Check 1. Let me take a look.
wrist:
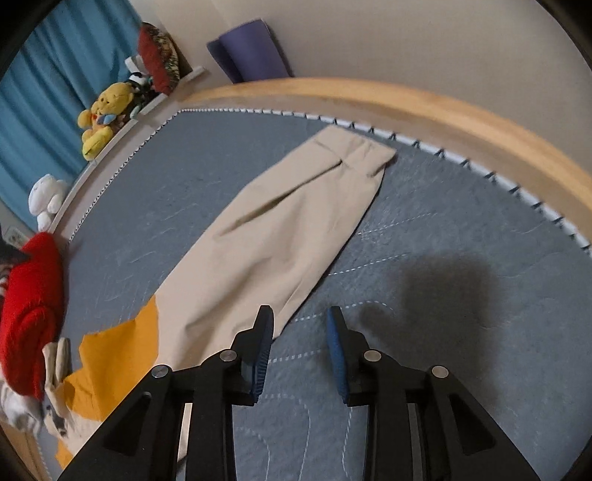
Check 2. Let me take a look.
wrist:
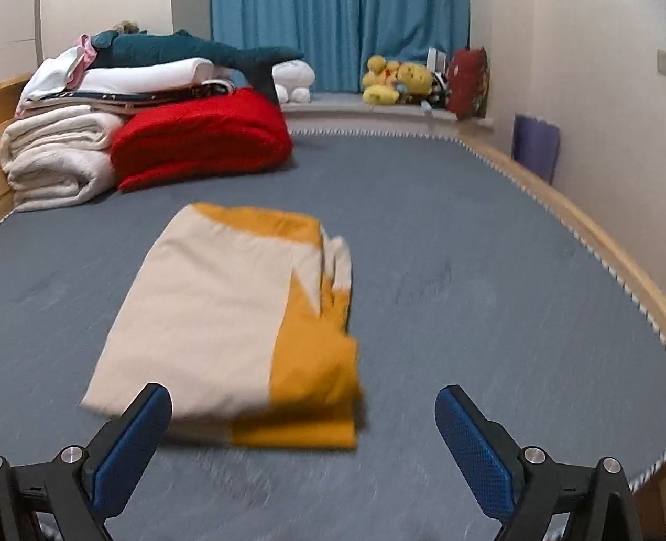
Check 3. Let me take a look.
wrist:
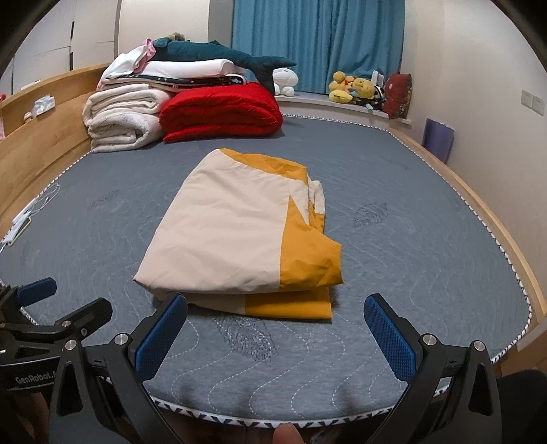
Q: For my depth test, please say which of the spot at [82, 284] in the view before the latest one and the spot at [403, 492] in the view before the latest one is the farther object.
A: the spot at [82, 284] in the view before the latest one
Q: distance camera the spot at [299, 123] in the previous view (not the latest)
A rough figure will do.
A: 54 in
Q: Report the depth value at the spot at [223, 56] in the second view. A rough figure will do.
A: 35 in
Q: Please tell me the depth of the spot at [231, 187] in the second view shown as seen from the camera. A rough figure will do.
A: 34 in
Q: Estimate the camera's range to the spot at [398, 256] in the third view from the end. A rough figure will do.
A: 7 in
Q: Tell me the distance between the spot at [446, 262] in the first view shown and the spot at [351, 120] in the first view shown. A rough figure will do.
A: 9 in
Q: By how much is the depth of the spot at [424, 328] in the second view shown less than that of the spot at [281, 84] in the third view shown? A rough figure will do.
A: 30 in
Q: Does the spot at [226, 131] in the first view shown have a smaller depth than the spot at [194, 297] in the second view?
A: no
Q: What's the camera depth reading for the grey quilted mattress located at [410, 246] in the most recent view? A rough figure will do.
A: 16 in
